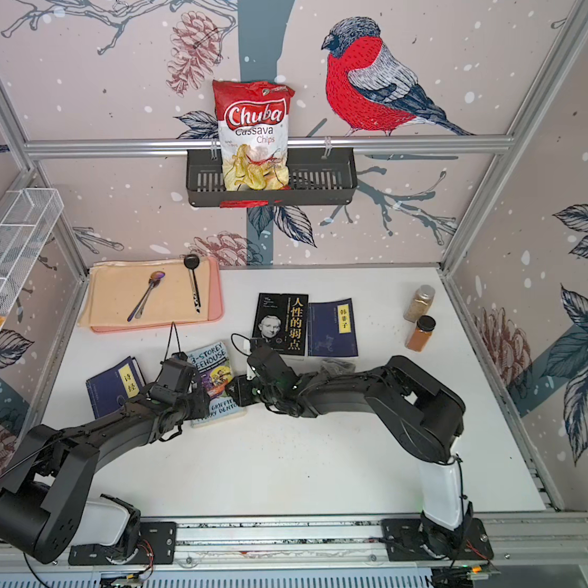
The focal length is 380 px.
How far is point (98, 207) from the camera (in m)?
1.116
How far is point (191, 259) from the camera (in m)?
1.230
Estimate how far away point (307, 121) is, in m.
0.926
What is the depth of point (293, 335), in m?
1.043
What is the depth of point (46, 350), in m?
1.090
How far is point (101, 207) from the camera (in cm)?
111.6
